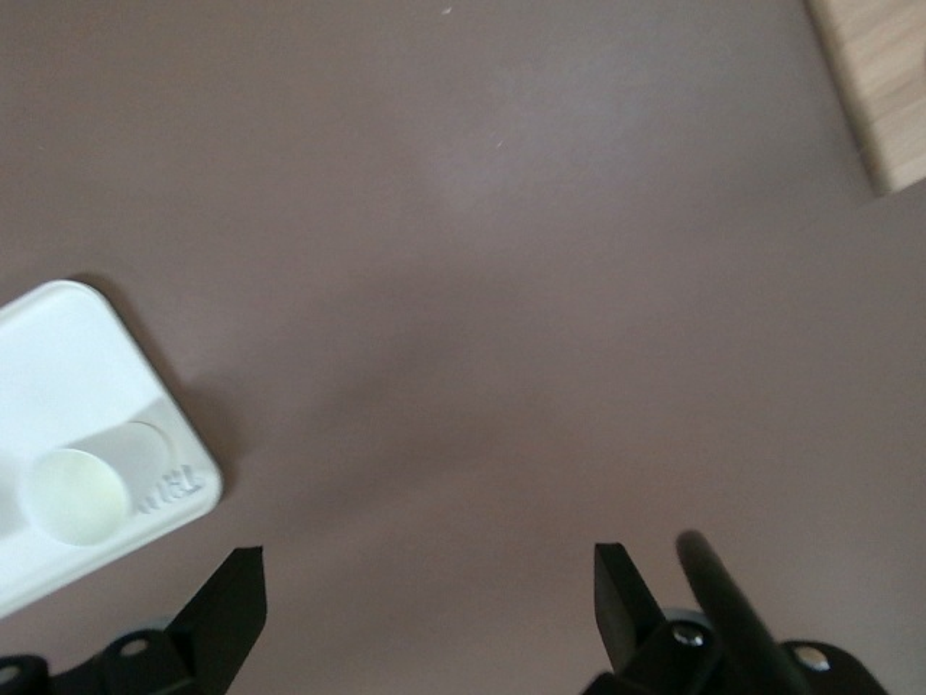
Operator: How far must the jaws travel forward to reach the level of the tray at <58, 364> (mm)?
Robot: 297 mm
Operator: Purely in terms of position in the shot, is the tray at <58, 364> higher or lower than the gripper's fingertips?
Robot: higher
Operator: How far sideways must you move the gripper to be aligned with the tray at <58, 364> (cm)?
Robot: 32.0 cm left
